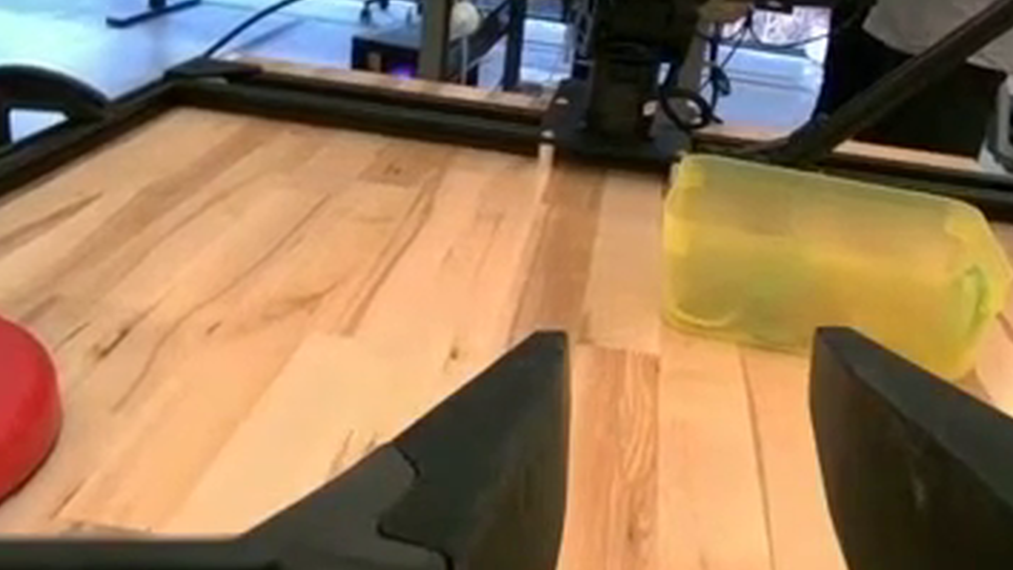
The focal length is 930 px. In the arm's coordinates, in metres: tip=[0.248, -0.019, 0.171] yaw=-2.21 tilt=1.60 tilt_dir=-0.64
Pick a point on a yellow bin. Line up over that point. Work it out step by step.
Yellow bin: pixel (802, 253)
Spot straight below the gripper: below the picture
Error right in the picture: about 0.104 m
Error up in the picture: about 0.359 m
Picture right, in the arm's axes = (cos(yaw), sin(yaw)) = (cos(-2.21), sin(-2.21)) = (-0.597, -0.803)
Picture up, in the arm's axes = (-sin(yaw), cos(yaw)) = (0.803, -0.597)
Move = error right * picture right + error up * picture up = 0.104 * (-0.597, -0.803) + 0.359 * (0.803, -0.597) = (0.226, -0.298) m
Target = tip + move = (0.248, -0.019) + (0.226, -0.298) = (0.474, -0.317) m
Distance to move = sqrt(0.226^2 + (-0.298)^2) = 0.374 m
Lined up already (within 0.02 m)? 0.374 >= 0.02, so no
